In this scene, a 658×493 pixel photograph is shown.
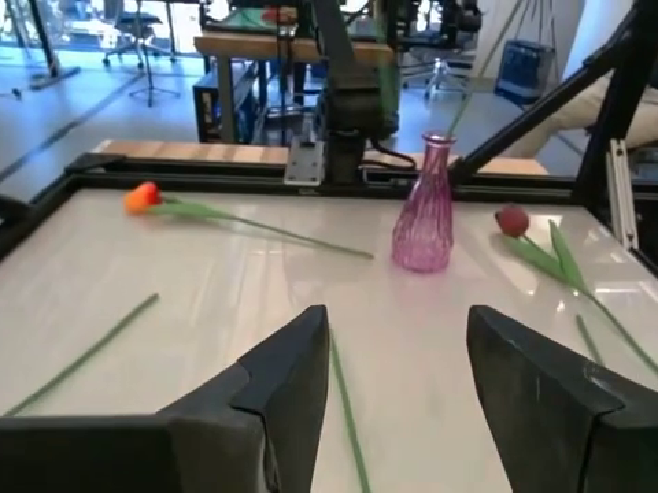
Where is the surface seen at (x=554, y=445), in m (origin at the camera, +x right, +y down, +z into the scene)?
(0.035, 0.031, 0.065)

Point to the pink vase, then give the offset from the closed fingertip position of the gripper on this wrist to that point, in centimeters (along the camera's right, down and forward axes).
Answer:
(422, 218), offset (8.4, -5.0, 36.3)

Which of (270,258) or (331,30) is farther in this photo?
(331,30)

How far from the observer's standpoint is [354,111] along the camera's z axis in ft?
1.850

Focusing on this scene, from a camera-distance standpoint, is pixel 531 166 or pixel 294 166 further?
pixel 531 166

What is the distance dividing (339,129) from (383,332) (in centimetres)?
29.0

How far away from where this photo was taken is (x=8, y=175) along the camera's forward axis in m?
2.468

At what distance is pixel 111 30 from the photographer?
13.725 ft

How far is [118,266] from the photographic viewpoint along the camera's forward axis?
475mm

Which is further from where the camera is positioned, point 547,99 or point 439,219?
point 547,99

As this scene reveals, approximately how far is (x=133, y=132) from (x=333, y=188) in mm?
2863

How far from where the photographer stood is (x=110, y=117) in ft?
10.813

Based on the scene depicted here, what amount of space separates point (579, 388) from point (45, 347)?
419mm

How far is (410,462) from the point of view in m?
0.299

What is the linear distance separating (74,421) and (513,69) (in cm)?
501.9

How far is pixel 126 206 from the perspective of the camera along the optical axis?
56.3cm

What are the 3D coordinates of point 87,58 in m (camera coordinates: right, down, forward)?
(-2.323, -1.818, 4.422)

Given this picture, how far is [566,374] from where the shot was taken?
2.62 inches
